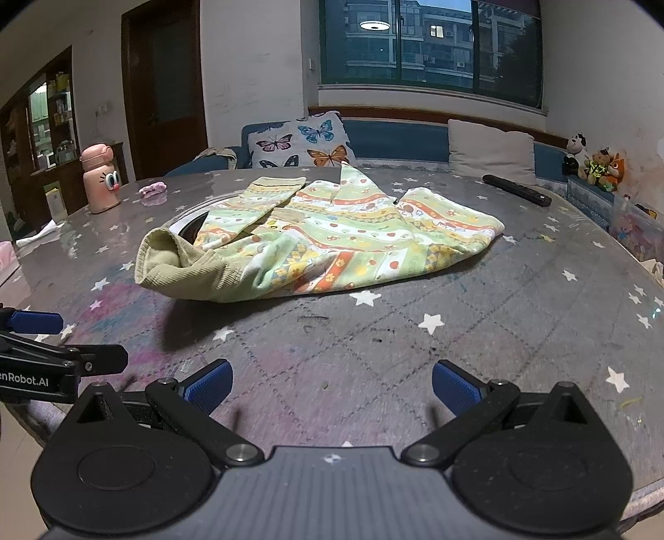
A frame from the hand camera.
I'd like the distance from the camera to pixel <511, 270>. ~11.2 in.
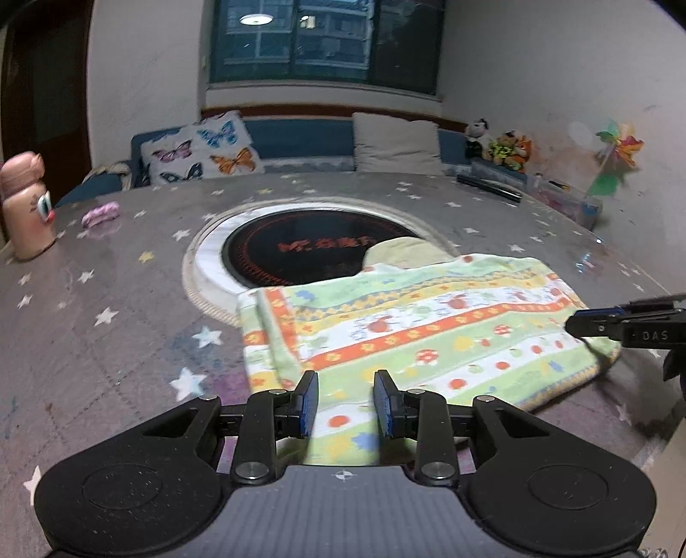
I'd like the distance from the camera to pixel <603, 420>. ~6.5 in.
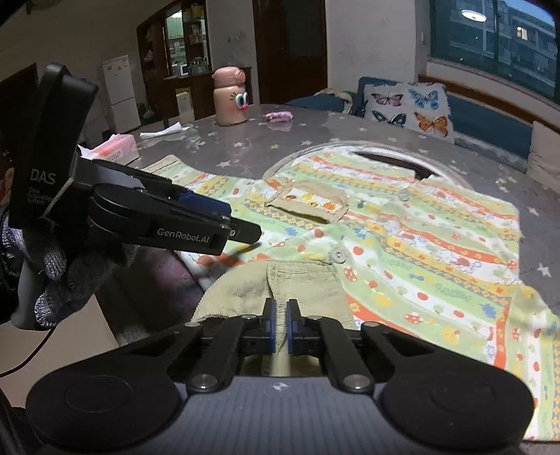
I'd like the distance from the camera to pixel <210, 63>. ~104.3 in.
